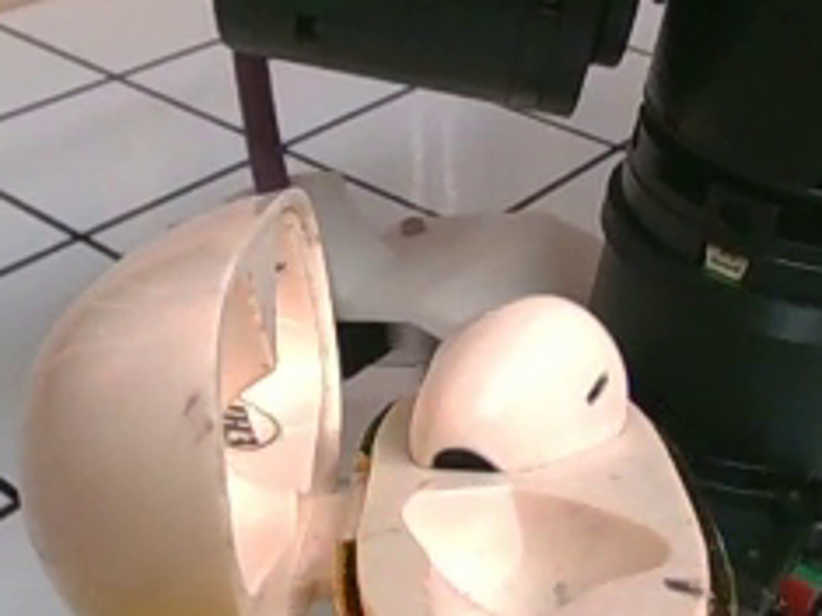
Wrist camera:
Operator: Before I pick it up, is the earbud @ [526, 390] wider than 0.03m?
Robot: No.
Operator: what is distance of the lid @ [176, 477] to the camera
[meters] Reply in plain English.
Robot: 0.067m from the camera.
